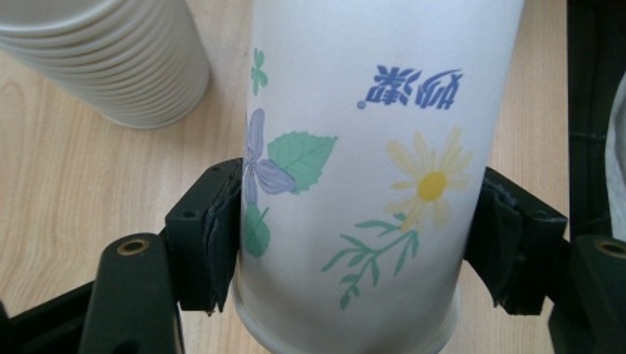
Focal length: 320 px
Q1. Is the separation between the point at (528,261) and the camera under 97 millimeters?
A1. yes

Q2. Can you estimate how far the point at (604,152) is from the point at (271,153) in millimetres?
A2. 276 millimeters

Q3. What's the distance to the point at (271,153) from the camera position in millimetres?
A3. 64 millimeters

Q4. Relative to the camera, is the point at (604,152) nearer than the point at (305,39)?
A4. no

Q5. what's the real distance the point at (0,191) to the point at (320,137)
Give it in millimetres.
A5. 206 millimeters

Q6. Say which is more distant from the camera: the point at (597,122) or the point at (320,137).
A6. the point at (597,122)

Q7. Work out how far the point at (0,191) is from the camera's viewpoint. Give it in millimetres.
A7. 174 millimeters

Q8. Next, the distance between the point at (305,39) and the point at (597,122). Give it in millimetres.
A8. 284 millimeters

